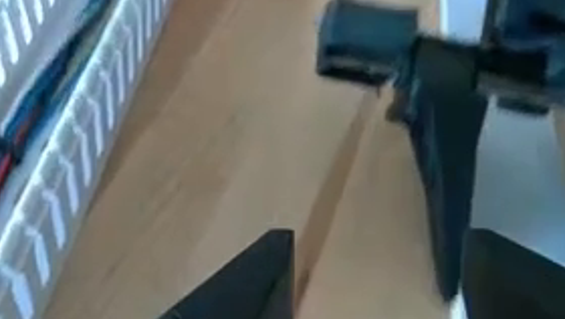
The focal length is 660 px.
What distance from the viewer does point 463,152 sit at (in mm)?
236

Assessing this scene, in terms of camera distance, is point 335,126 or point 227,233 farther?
point 335,126

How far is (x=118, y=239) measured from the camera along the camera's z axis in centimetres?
24.6

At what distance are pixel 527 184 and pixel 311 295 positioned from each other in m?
0.113

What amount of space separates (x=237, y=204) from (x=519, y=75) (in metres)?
0.117

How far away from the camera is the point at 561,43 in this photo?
20.6 centimetres

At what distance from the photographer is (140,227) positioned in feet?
0.821

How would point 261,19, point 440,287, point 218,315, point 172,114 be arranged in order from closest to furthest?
point 218,315, point 440,287, point 172,114, point 261,19

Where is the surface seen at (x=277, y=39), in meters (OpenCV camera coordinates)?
(-0.002, -0.061, 0.330)

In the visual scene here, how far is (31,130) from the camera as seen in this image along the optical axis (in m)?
0.273

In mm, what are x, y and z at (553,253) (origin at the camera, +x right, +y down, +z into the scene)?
(110, 38, 259)

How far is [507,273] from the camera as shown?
8.6 centimetres

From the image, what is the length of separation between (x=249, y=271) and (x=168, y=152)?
7.66 inches

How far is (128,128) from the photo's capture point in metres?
0.282

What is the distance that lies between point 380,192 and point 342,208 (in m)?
0.019

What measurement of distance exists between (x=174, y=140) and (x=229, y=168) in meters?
0.027

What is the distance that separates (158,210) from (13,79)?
86mm

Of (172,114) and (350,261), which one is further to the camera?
(172,114)

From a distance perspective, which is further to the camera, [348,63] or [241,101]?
[241,101]

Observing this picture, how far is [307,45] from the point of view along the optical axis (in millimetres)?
329

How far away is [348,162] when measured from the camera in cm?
28.0

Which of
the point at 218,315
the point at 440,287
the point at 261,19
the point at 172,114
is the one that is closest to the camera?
the point at 218,315

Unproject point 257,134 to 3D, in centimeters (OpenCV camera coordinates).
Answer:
(-1.1, -1.1, 28.6)
